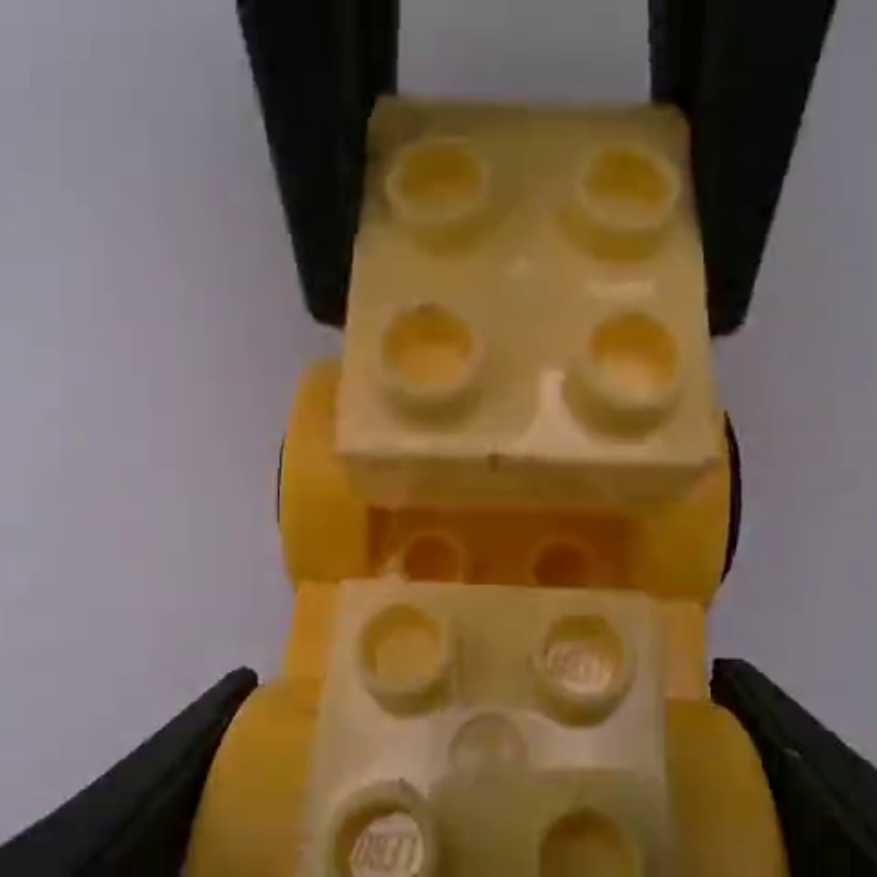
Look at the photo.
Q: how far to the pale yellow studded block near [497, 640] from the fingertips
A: 3.6 cm
